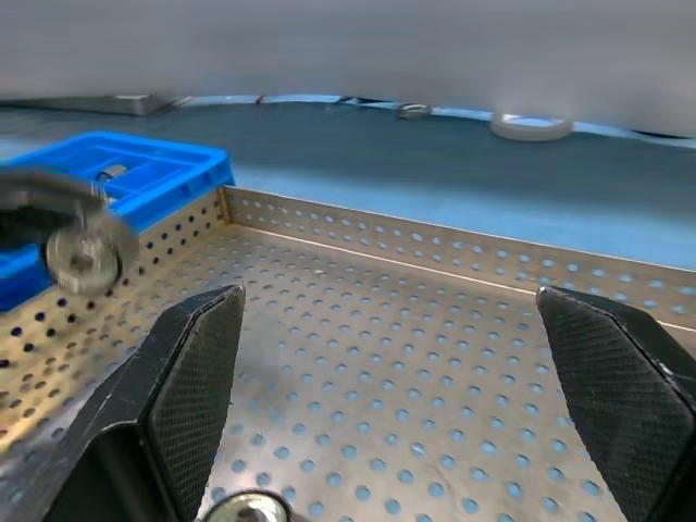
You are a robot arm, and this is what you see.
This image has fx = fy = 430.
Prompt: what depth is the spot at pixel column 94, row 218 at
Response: That's 186 millimeters.

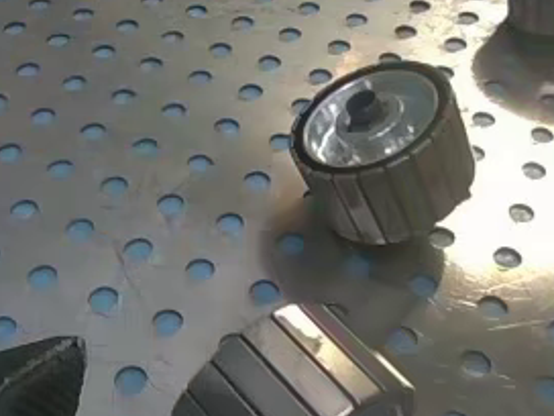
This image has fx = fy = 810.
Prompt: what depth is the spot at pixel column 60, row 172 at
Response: That's 192 millimeters.

